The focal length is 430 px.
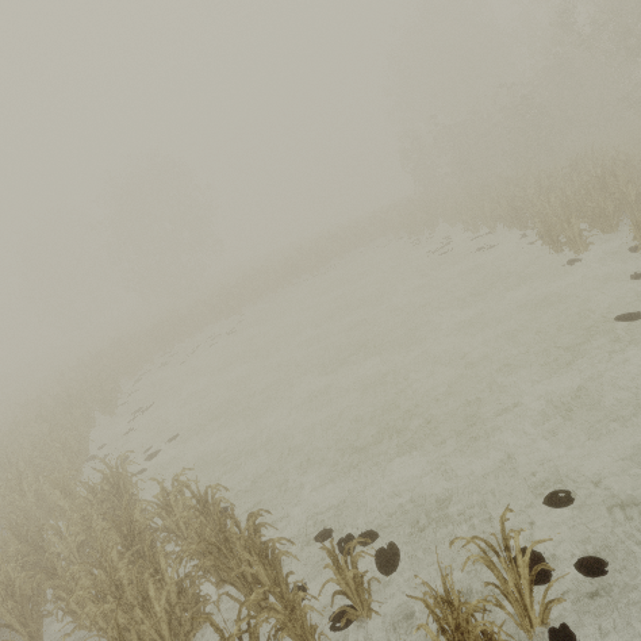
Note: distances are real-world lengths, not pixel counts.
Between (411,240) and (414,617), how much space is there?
75.0 feet

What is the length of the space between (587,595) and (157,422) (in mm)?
15822

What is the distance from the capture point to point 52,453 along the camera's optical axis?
49.5 feet

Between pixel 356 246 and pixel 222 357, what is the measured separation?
14.6 m

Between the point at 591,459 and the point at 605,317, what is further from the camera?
the point at 605,317

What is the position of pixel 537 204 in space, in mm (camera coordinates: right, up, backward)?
(9038, 4816, -16950)

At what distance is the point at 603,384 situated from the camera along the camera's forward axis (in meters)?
8.46

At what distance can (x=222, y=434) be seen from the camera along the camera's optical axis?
569 inches

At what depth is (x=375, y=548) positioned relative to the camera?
7.62 meters

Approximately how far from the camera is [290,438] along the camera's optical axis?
12.3m

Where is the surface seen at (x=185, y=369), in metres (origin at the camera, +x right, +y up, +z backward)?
(-6.75, -2.39, -22.99)

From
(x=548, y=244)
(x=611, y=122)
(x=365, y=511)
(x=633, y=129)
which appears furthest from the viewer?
(x=611, y=122)

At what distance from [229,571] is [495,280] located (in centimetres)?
1271

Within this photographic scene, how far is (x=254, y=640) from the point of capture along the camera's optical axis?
5.36 meters

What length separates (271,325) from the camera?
927 inches

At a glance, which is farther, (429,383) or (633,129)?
(633,129)

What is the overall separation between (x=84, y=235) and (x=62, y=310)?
364 inches

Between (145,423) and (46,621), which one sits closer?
(46,621)

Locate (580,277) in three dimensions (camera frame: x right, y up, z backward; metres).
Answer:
(8.01, 1.32, -12.64)

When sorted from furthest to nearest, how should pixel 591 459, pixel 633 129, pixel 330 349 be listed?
pixel 633 129 → pixel 330 349 → pixel 591 459
